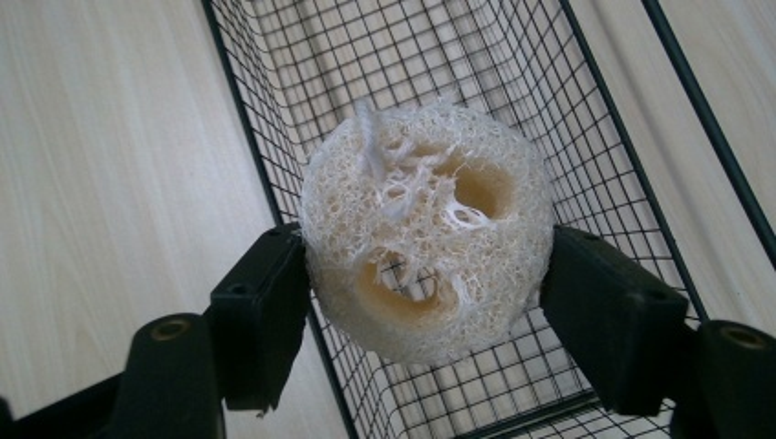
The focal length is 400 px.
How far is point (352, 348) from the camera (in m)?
0.240
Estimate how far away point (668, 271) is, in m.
0.230
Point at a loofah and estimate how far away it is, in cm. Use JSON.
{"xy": [427, 214], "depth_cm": 7.5}
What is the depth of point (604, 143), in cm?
21.7
